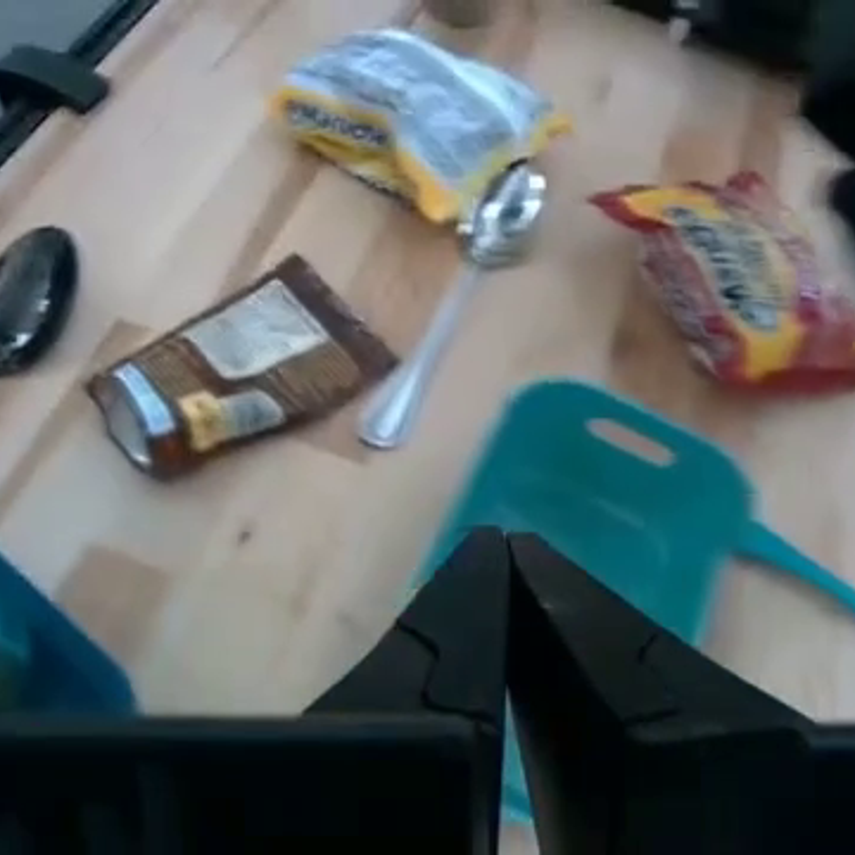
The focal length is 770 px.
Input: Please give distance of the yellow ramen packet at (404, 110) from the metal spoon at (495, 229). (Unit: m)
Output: I get 0.074 m.
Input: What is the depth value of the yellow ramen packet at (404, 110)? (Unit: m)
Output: Maybe 0.386 m.
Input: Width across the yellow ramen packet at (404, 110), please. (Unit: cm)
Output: Around 7.8 cm, I'd say.
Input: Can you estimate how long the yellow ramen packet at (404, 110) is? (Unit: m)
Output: Around 0.115 m, longest side.
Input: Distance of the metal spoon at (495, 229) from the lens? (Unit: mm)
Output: That's 397 mm.
